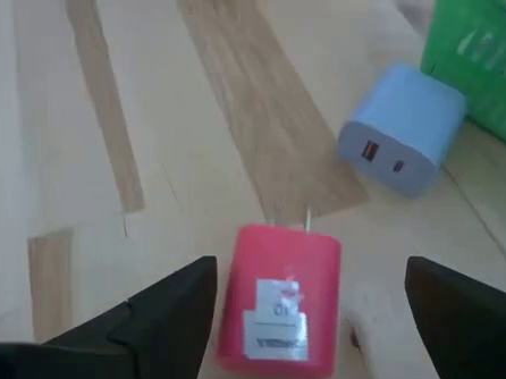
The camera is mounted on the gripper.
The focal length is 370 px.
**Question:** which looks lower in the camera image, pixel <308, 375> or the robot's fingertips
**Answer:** Pixel <308, 375>.

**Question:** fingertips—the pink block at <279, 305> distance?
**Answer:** Approximately 1.6 cm.

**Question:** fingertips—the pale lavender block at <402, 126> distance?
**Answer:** Approximately 7.4 cm.

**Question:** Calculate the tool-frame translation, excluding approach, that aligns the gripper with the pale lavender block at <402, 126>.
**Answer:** Right by 3.9 cm and up by 3.4 cm.

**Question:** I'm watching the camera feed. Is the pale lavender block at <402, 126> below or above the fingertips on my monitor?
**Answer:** Above.

